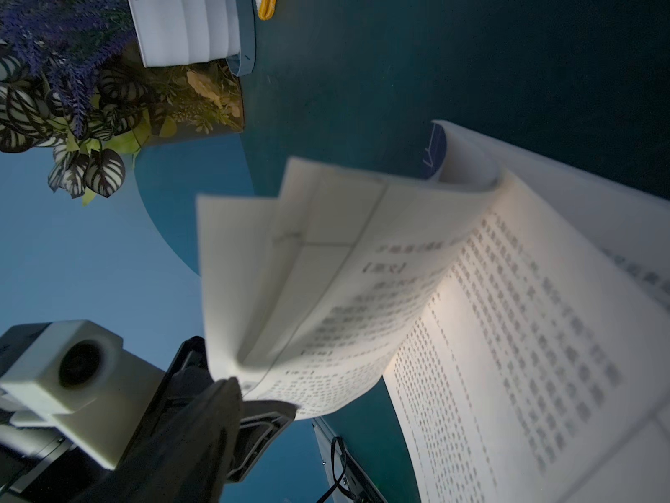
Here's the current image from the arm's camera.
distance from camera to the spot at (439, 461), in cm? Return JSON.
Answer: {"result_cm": 17.3}
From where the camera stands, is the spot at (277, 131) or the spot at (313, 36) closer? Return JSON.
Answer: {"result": "spot at (313, 36)"}
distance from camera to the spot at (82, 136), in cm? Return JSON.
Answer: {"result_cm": 36.2}
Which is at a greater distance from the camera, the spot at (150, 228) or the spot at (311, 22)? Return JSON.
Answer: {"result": "spot at (150, 228)"}
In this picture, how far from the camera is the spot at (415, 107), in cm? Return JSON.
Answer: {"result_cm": 14.4}
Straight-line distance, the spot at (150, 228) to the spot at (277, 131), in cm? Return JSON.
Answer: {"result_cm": 36.4}
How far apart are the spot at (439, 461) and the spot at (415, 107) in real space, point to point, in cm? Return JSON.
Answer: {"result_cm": 19.5}
